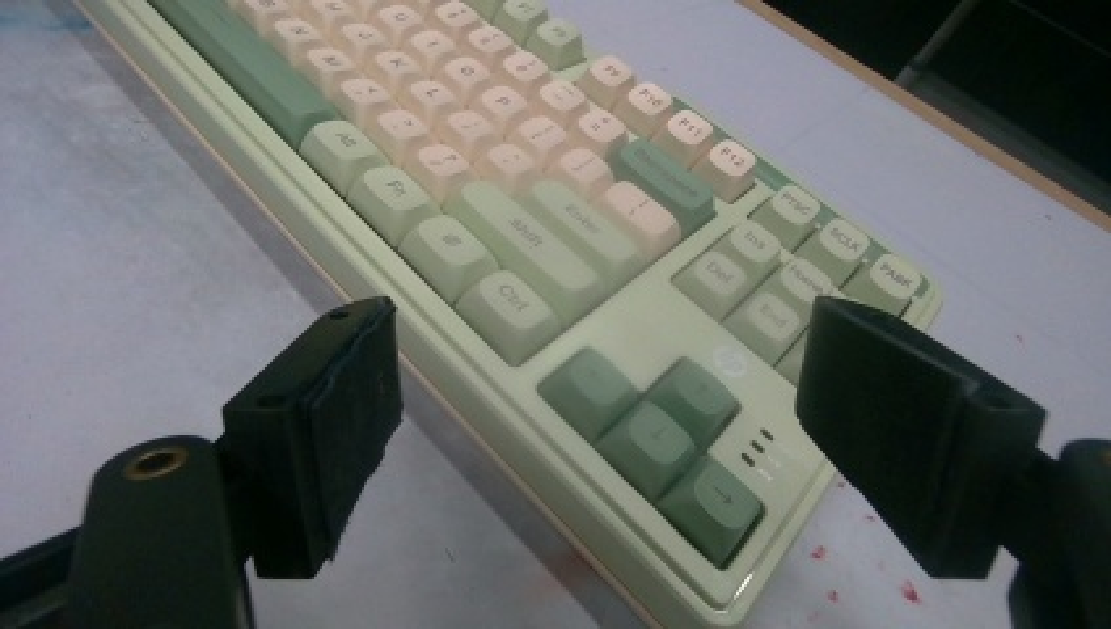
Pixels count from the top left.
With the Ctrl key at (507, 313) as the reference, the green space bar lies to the left in the picture.
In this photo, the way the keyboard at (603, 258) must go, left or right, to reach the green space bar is left.
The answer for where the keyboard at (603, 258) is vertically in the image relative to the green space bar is down.
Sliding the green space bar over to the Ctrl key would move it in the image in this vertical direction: down.
